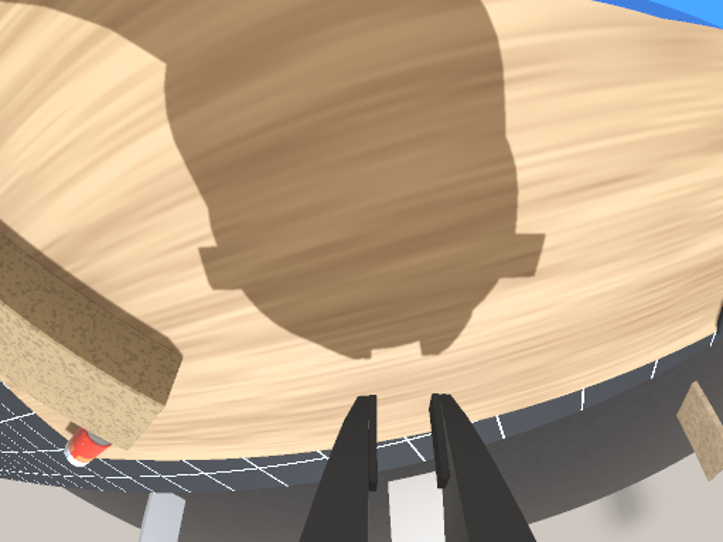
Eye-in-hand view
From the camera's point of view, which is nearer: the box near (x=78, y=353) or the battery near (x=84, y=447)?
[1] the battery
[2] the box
2
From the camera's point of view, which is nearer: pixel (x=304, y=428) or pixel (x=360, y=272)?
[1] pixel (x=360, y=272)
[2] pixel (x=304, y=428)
1
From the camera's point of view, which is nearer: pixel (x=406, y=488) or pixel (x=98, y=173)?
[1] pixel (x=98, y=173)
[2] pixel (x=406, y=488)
1
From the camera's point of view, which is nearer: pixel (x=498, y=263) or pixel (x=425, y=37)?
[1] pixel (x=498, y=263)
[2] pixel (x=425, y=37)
2
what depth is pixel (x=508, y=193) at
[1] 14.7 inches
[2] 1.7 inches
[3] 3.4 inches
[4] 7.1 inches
3
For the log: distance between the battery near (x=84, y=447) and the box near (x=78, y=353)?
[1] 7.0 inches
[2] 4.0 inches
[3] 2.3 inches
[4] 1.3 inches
2
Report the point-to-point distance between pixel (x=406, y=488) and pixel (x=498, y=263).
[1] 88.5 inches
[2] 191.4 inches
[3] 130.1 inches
1
